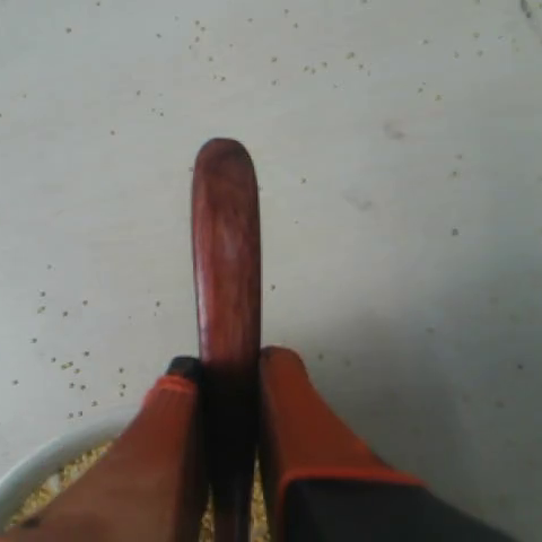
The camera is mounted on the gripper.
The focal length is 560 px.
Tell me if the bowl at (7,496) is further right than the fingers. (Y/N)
N
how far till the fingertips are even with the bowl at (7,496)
Moving straight along its axis, the tool tip reaches the level of the bowl at (7,496) after 0.015 metres.
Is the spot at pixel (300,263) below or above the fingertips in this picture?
In the picture, the spot at pixel (300,263) is above the fingertips.
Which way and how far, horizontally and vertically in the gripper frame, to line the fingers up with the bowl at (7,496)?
To center the bowl at (7,496) on the tool axis, the gripper moves 0.058 metres to the left and 0.039 metres down.
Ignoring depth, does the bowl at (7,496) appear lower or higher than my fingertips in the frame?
In the frame, the bowl at (7,496) appears lower than the fingertips.
